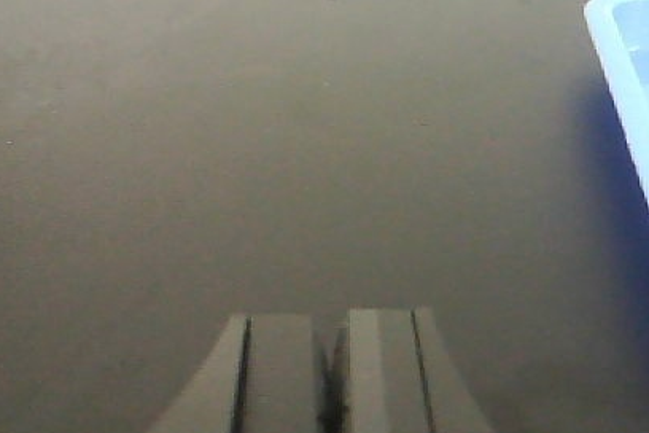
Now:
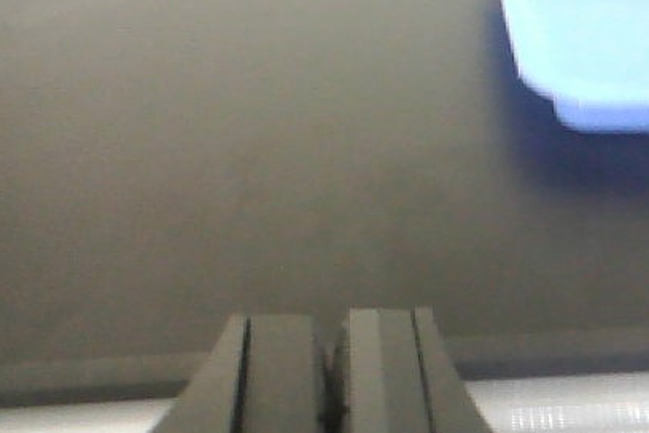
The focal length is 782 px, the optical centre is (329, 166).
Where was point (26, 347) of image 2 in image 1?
out of view
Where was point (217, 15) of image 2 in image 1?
[245, 112]
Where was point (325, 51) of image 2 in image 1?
[383, 176]
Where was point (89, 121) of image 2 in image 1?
[74, 283]
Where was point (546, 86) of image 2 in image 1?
out of view
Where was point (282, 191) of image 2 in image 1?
hidden
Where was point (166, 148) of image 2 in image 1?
[173, 336]
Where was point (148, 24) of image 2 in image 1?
[160, 124]
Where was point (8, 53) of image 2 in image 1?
out of view
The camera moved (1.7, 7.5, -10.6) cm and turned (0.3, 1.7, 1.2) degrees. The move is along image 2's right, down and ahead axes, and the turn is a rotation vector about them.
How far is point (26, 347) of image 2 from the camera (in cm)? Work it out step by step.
Same point in image 1: out of view, so can't triangulate
Depth by eye ≈ 30.2 cm
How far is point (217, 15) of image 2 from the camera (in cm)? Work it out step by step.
Same point in image 1: (245, 112)
Lens distortion: small
Corrected for the turn = (245, 112) rotated by (-0.3, -1.7, -1.2) degrees = (220, 118)
Parallax in y = 118 - 15 = 103 px
Pixels from centre = 118 - 166 = -48 px
Depth = (focal length · move down - pixels from centre · move ahead) / parallax = (782 · 7.5 - (-48) · (-10.6)) / 103 = (5865 - 508.8) / 103 = 5356.2 / 103 = 52.0 cm
